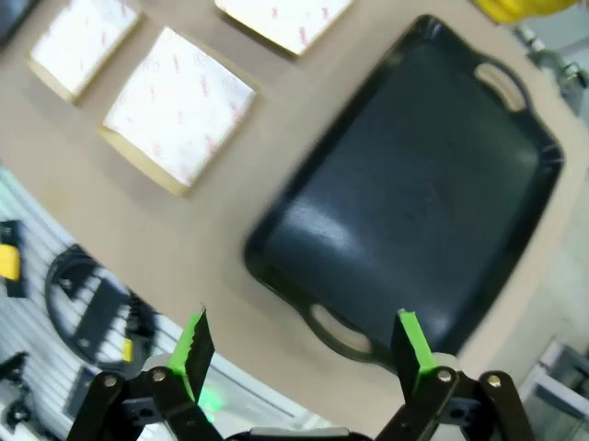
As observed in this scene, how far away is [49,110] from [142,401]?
1.404ft

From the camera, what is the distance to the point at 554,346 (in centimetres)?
123.0

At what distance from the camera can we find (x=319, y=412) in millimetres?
383

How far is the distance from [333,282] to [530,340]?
1427 millimetres

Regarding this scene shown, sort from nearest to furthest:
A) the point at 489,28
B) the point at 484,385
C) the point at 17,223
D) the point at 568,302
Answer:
the point at 484,385 → the point at 489,28 → the point at 17,223 → the point at 568,302

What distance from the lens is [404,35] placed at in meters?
0.333

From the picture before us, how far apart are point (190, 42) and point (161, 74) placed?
0.156 ft

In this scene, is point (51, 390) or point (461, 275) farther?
point (51, 390)

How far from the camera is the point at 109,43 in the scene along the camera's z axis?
33.4 centimetres

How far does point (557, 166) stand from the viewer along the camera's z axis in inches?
14.25

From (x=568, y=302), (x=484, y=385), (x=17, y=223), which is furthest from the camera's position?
(x=568, y=302)

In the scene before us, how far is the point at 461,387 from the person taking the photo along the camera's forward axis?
0.087 m

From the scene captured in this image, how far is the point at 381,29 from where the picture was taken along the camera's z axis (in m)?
0.359

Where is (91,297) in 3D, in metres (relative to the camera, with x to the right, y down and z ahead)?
(-0.350, 0.119, 0.493)

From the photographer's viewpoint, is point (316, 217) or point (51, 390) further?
point (51, 390)

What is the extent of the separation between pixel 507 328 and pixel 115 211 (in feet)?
1.766

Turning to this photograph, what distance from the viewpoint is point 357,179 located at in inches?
14.29

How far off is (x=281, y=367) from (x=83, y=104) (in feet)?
1.339

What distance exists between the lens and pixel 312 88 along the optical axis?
1.176 feet

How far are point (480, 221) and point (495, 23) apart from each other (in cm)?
30.9

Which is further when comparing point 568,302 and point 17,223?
point 568,302

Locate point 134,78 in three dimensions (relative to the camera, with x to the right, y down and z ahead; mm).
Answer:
(-179, -167, 317)

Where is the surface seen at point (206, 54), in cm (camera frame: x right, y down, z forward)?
(-9.8, -19.2, 32.7)
